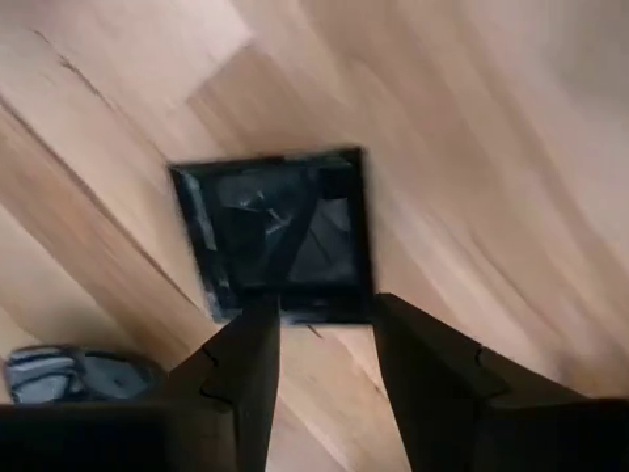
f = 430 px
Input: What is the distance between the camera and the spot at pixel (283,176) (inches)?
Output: 5.6 inches
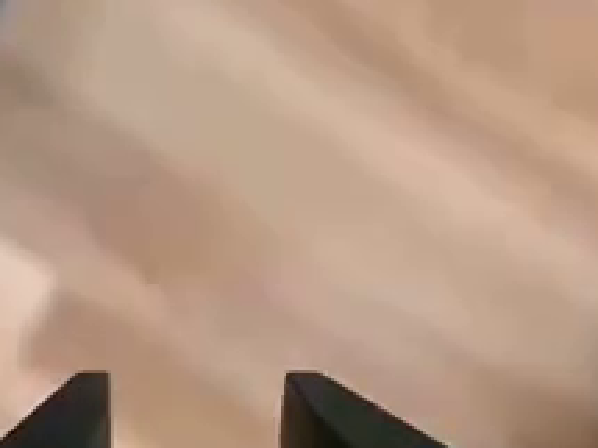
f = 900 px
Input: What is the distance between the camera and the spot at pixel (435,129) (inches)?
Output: 11.4 inches
